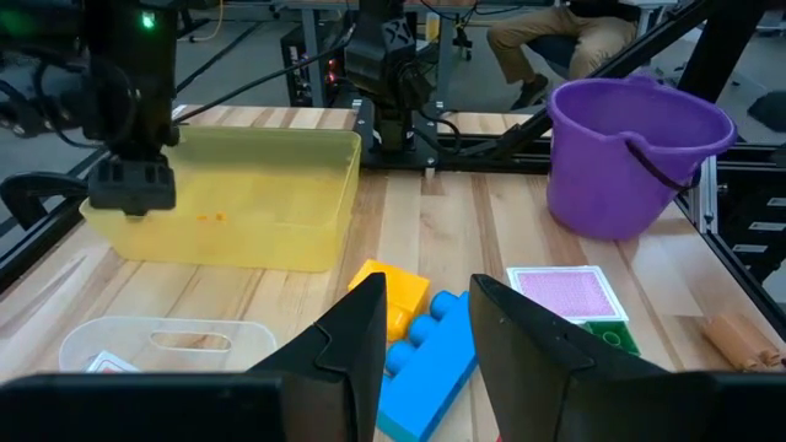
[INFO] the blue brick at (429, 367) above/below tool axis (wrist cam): 142 millimeters down
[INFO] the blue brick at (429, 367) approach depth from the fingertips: 140 millimeters
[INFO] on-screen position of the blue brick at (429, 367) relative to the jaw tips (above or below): below
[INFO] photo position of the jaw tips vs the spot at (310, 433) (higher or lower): higher
